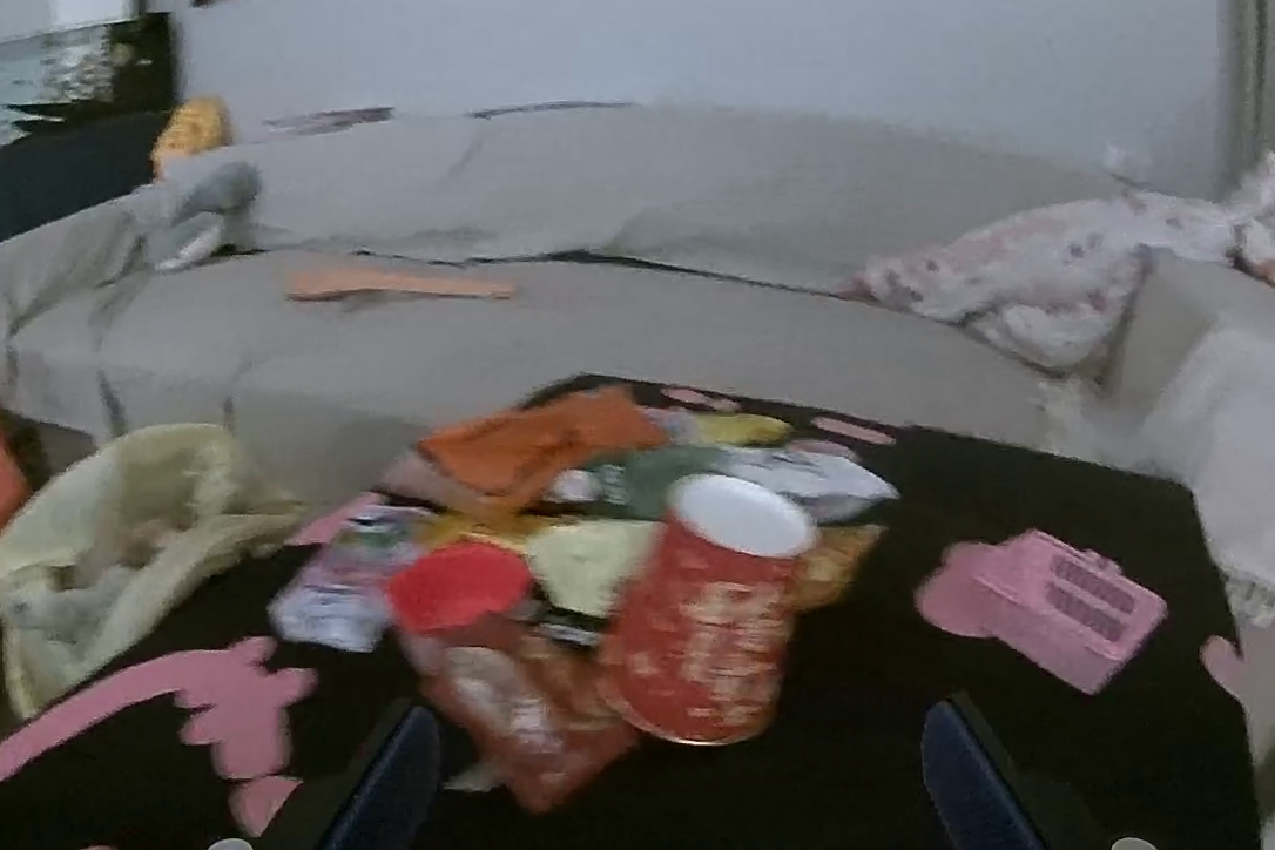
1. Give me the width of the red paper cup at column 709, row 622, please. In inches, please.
2.4
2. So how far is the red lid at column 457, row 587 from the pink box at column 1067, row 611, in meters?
0.287
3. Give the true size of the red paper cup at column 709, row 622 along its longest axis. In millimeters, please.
102
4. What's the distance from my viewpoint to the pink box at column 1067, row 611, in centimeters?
31.2
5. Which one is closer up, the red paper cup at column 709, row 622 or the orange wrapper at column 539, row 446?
red paper cup
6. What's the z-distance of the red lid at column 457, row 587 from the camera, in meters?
0.320
